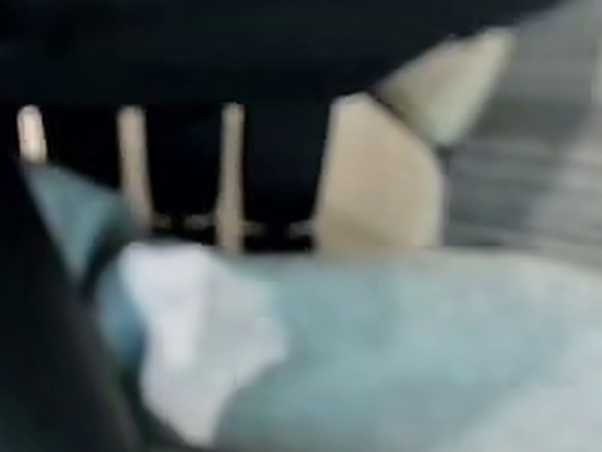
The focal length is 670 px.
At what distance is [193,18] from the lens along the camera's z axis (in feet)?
0.193

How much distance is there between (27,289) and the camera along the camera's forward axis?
6.9 centimetres

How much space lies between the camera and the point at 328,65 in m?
0.071

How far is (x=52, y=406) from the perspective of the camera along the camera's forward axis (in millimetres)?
73

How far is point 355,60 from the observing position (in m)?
0.071

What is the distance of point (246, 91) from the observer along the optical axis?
75 millimetres

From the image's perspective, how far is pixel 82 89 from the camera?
69mm
